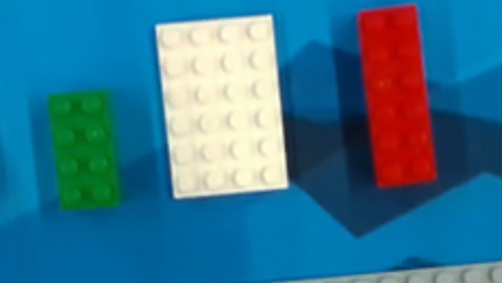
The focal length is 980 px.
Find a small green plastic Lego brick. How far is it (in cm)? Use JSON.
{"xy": [81, 109], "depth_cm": 26.5}
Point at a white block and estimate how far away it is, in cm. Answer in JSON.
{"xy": [222, 96], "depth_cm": 27.1}
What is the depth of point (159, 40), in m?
0.27
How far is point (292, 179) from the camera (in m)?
0.28
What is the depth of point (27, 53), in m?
0.27
